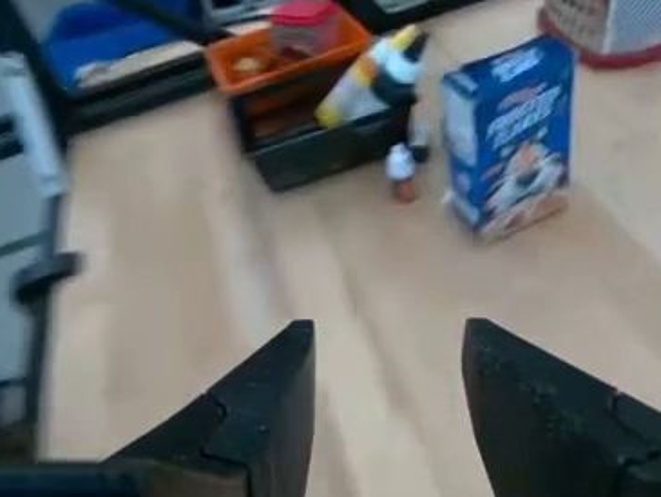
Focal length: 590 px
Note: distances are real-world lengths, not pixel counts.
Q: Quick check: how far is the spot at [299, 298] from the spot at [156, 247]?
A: roughly 15.4 cm
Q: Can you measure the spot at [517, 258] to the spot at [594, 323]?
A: roughly 7.2 cm
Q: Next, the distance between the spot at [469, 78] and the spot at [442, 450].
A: roughly 21.9 cm
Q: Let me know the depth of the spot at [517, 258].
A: roughly 41.5 cm
